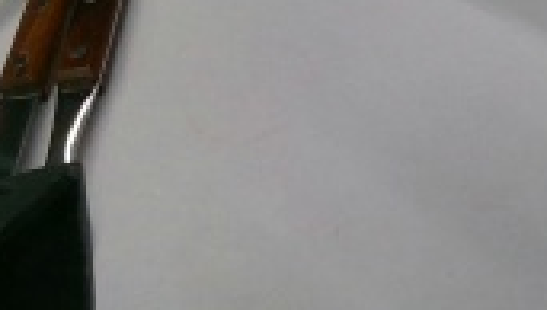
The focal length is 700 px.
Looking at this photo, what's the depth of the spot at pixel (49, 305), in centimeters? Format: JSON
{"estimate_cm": 8.5}
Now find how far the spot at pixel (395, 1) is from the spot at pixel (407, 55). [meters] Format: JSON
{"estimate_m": 0.025}
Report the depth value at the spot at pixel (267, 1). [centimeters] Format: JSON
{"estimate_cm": 22.6}
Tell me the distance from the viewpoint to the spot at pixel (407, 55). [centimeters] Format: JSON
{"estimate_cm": 19.5}
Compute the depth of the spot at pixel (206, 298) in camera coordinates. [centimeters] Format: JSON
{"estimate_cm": 16.3}
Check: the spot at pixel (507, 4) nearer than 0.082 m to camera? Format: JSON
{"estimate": false}
